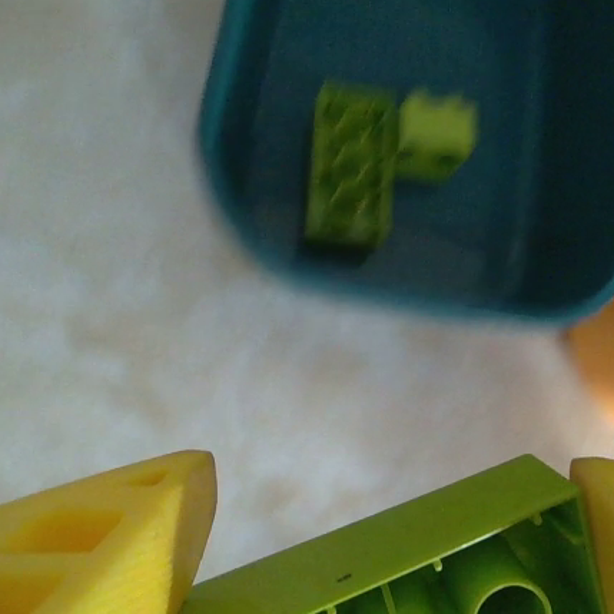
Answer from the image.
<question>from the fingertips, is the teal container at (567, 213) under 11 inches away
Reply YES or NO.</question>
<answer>YES</answer>
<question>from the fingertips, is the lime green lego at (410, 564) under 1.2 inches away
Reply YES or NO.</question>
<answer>YES</answer>
